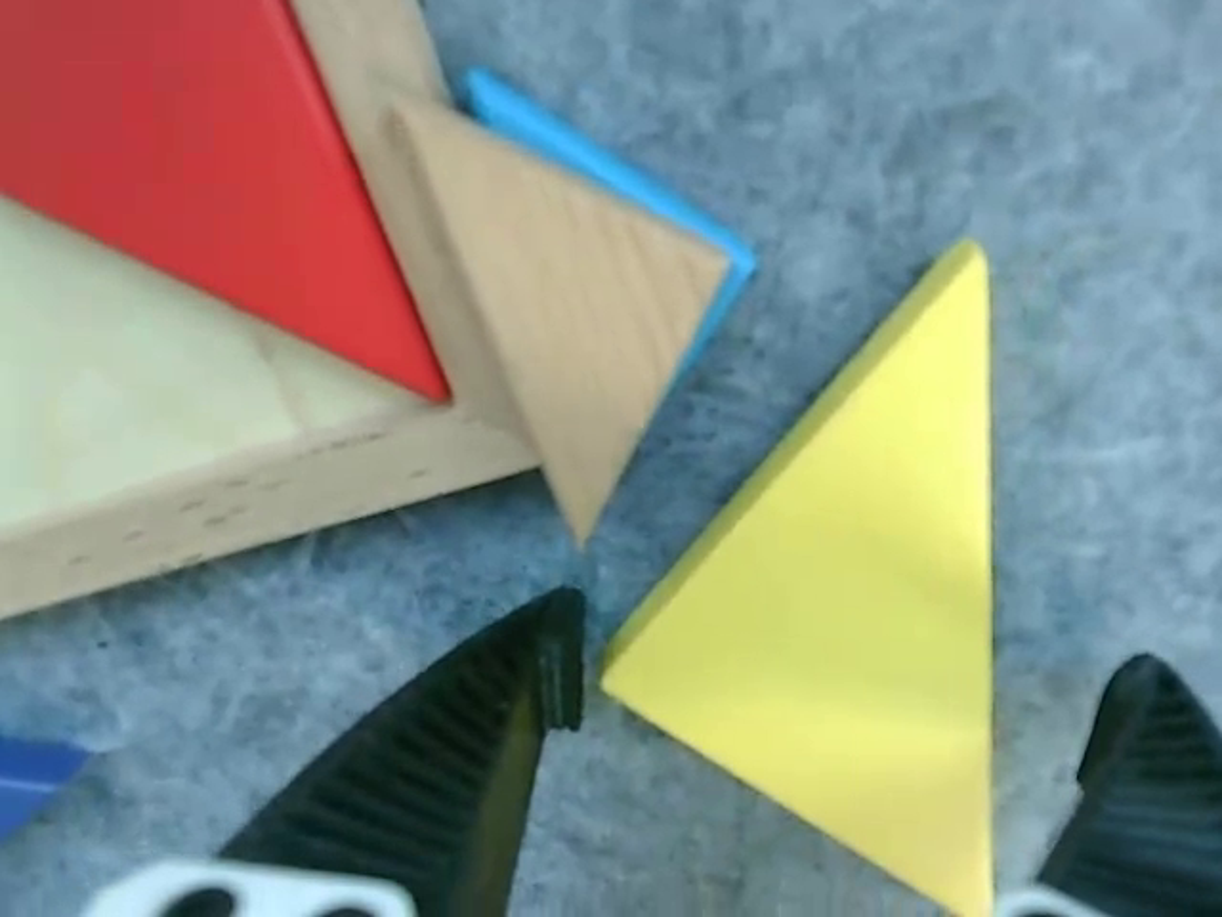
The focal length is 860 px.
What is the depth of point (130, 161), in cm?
8.5
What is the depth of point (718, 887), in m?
0.133
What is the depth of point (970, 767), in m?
0.113
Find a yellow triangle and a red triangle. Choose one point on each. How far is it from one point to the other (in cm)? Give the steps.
Yellow triangle: pixel (812, 648), depth ≈ 10.7 cm
Red triangle: pixel (167, 125), depth ≈ 8.3 cm
Offset in the image plane ≈ 8.7 cm
Depth offset = 10.7 - 8.3 = 2.4 cm
Total distance = sqrt(offset in the image plane^2 + depth offset^2) = sqrt(8.7^2 + 2.4^2) = 9.0 cm
